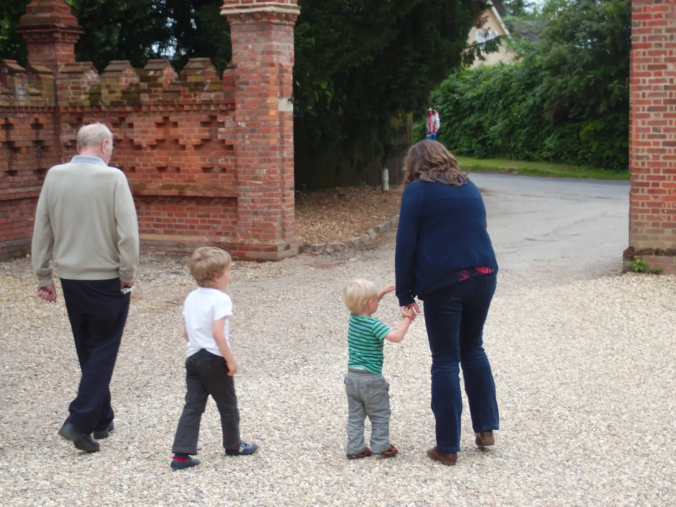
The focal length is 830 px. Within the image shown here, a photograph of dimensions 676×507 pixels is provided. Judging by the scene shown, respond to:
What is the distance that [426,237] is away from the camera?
4.46 meters

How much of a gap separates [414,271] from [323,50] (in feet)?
31.0

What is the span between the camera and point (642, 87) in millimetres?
9737

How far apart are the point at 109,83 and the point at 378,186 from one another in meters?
9.41

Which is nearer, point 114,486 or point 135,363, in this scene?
point 114,486

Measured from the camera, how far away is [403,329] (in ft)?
14.7

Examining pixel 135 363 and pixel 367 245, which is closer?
pixel 135 363

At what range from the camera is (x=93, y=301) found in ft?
15.9

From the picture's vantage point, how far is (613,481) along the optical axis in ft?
14.3

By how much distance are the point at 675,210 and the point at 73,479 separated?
7860 millimetres

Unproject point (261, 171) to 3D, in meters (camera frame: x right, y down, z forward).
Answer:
(-1.04, -1.11, 11.30)

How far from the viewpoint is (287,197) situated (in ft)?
37.9

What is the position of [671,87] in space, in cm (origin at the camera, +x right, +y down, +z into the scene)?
(387, -193, 965)

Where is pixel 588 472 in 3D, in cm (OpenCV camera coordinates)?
(135, 118, 448)

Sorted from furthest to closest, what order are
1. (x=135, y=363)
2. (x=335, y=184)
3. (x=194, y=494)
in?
(x=335, y=184)
(x=135, y=363)
(x=194, y=494)

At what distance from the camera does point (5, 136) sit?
457 inches

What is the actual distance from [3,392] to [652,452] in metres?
4.56

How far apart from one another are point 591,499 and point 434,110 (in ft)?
68.4

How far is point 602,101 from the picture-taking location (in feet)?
88.2

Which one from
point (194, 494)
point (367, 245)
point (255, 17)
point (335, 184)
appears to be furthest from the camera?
point (335, 184)

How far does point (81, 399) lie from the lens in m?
4.84

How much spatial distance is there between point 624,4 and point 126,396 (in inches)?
927

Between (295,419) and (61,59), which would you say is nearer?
(295,419)
